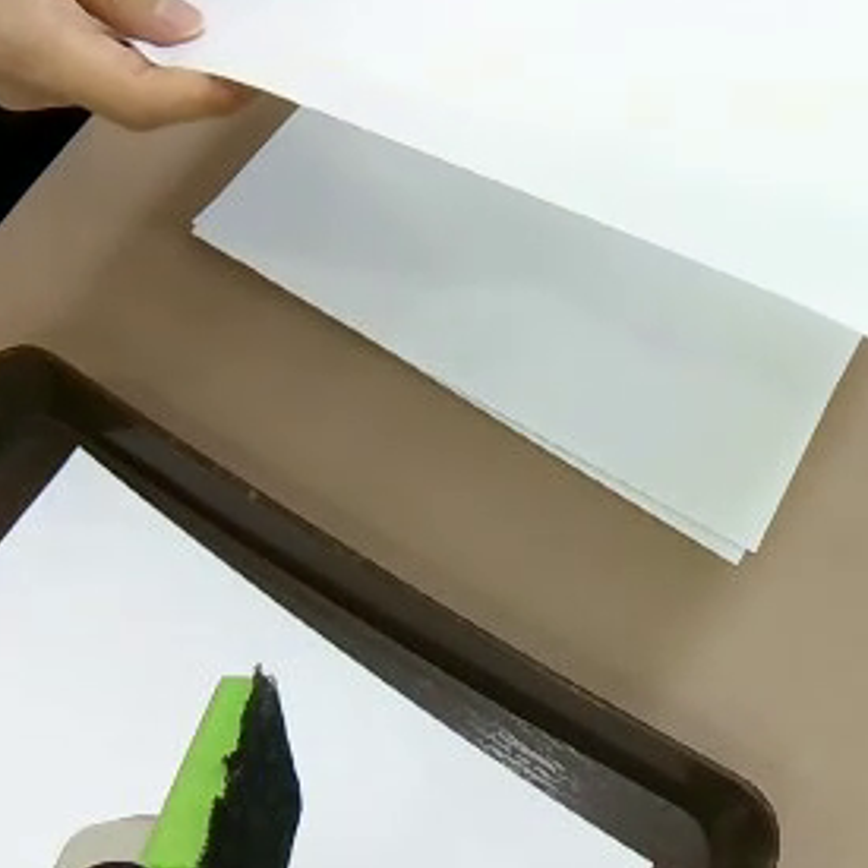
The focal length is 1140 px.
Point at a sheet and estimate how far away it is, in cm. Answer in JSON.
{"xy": [677, 380], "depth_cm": 51.3}
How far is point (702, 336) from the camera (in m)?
0.523
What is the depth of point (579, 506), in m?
0.484
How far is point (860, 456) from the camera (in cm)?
50.8
